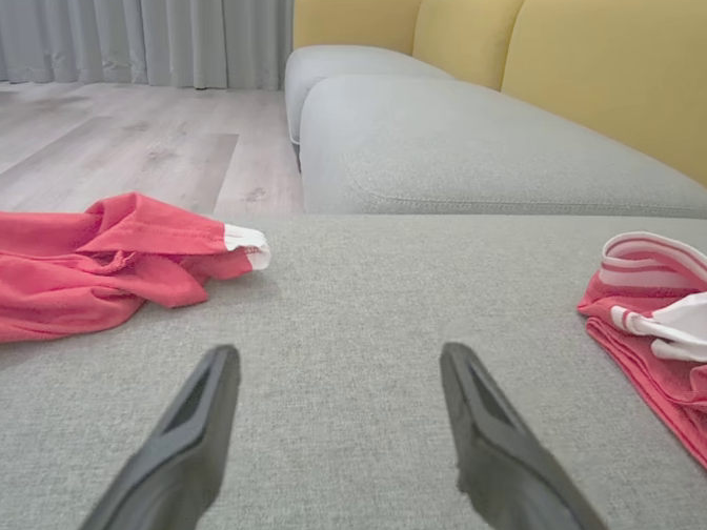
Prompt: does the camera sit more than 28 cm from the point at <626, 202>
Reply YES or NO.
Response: YES.

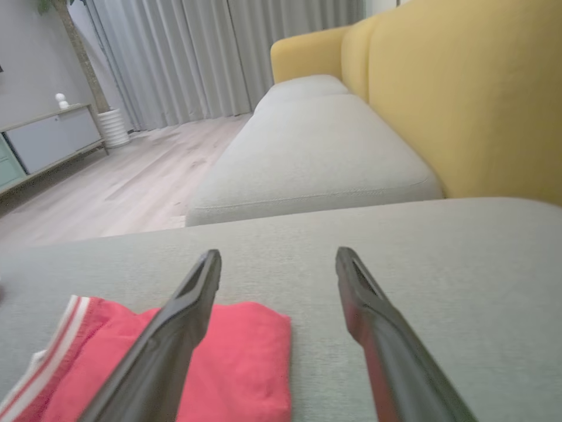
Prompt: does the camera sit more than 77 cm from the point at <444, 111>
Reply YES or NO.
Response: NO.

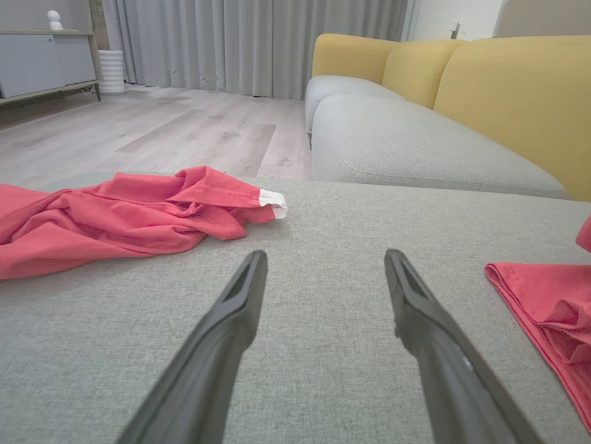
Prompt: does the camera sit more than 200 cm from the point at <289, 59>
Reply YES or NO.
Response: YES.

